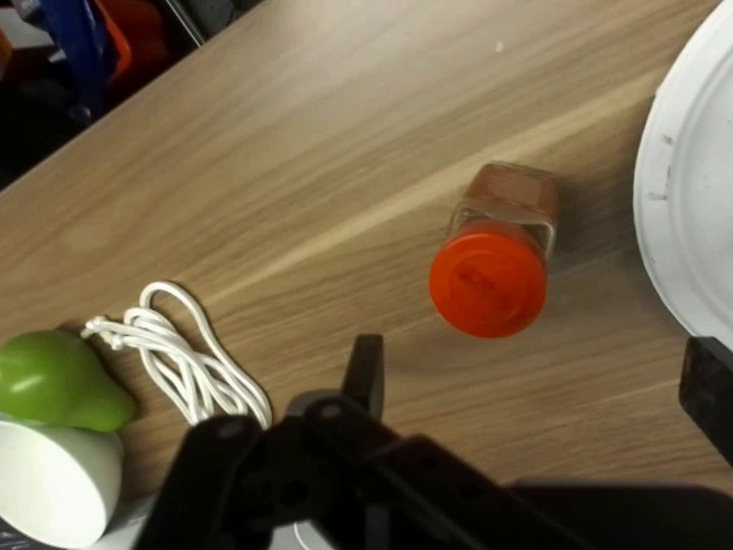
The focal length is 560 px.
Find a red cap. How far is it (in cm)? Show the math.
Location: (489, 264)
Edges: (487, 220), (487, 337)
Apparent span = 337 - 220 = 117 px
Actual span ≈ 4.5 cm
Depth = focal length × actual span / apparent span = 560 × 4.5 / 117 = 21.5 cm
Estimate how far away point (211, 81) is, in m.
0.313
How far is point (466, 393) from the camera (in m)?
0.359
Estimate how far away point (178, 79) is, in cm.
31.7
